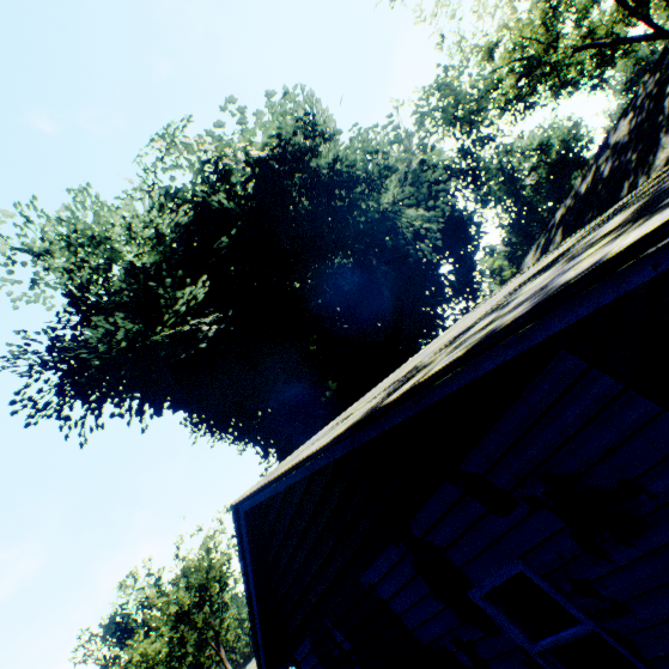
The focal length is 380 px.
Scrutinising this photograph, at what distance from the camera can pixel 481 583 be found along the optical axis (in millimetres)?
4237

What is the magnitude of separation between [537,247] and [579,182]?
2577 millimetres

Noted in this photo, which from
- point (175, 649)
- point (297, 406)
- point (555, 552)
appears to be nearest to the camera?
point (555, 552)

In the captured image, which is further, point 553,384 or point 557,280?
point 553,384

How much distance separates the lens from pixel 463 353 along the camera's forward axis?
9.06 ft

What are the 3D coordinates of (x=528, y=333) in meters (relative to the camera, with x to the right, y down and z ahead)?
(1.24, -0.01, 2.53)

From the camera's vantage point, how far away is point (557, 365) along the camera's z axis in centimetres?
300

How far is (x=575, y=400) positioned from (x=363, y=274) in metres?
21.5

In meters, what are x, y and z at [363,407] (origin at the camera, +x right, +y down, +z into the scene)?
(0.40, 1.04, 5.45)

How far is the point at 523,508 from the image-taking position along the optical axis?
142 inches

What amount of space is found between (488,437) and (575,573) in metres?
1.42

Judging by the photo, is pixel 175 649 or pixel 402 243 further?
pixel 175 649

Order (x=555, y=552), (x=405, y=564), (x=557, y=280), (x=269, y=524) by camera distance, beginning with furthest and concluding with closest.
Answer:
(x=269, y=524) > (x=405, y=564) > (x=555, y=552) > (x=557, y=280)

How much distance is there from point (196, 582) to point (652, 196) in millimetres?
44521

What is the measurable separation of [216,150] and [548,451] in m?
21.0

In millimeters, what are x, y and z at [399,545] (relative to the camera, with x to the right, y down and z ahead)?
(820, 2708, 4920)

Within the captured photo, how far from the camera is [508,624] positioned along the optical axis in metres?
4.22

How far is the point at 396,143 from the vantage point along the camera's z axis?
17.0 meters

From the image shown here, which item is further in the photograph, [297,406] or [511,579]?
[297,406]

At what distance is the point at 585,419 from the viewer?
9.85ft

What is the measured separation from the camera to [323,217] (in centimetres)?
1748

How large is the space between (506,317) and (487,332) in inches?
6.7

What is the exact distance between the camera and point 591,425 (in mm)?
2992
